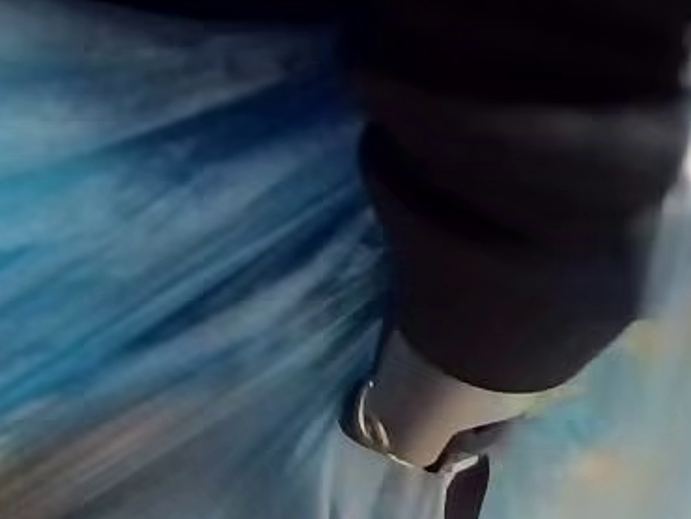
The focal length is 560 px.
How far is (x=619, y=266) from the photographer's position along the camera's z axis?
78 millimetres

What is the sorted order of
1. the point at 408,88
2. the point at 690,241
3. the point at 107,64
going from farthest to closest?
1. the point at 690,241
2. the point at 107,64
3. the point at 408,88

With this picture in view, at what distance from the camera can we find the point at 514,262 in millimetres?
79

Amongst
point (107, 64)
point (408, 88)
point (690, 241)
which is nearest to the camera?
point (408, 88)

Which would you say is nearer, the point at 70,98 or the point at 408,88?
the point at 408,88

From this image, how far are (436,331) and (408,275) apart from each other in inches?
0.49

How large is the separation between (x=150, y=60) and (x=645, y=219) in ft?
0.280

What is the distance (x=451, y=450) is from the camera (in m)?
0.127

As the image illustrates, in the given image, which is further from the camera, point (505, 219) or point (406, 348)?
point (406, 348)

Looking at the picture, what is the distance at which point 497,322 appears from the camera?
0.293 ft

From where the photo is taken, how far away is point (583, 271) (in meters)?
0.079

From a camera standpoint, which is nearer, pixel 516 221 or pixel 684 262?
pixel 516 221

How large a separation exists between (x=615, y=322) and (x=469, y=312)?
0.071 feet

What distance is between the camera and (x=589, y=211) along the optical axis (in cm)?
7.2

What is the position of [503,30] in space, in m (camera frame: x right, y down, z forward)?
(0.017, -0.024, 0.062)

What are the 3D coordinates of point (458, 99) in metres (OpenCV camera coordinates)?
(0.013, -0.019, 0.068)

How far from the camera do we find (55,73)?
10.7cm

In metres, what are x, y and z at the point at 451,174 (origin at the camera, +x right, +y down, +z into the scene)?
(0.014, -0.011, 0.075)

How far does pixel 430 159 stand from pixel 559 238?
2.0 cm

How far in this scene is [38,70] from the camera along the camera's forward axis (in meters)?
0.107

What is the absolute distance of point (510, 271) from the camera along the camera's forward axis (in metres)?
0.081
